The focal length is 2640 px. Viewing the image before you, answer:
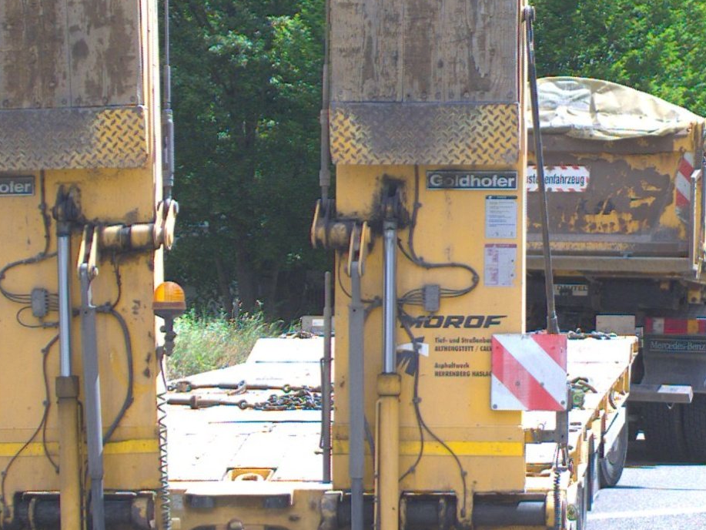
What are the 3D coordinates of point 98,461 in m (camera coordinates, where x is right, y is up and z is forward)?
(-0.96, -0.73, 9.96)

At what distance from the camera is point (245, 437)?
1124 centimetres

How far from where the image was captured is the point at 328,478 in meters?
10.2

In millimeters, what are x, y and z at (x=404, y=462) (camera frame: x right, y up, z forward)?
(190, -719, 9643)

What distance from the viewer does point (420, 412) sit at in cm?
971

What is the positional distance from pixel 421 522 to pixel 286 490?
62cm

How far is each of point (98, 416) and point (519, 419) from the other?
5.12 feet

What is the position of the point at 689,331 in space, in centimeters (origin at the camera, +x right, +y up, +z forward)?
(266, -52, 2080)

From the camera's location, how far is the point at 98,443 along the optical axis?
9848 mm

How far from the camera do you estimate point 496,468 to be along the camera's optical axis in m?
9.68

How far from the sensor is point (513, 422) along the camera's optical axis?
9.71m

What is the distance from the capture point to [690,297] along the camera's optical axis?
20988 millimetres

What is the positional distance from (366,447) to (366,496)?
184 mm

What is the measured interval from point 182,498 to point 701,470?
11.1m

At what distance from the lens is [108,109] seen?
975 centimetres

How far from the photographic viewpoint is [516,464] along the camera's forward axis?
384 inches
